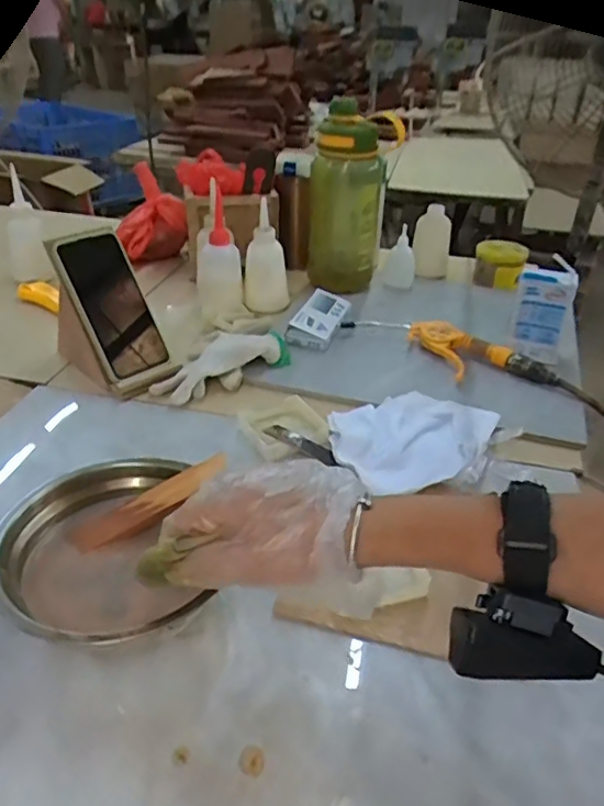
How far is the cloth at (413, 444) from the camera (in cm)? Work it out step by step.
Edge pixels: (335, 459), (500, 416)
Physical size ≈ 17.1 cm
Size in pixels = √((500 − 335)² + (459 − 416)²) = 171 px
Focal length ≈ 620 px
Depth = focal length × physical size / size in pixels = 620 × 17.1 / 171 = 62.0 cm
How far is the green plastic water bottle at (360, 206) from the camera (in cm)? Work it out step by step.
Edge pixels: (357, 102), (315, 287)
Physical size ≈ 27.9 cm
Size in pixels = √((357 − 315)² + (287 − 102)²) = 190 px
Depth = focal length × physical size / size in pixels = 620 × 27.9 / 190 = 91.0 cm
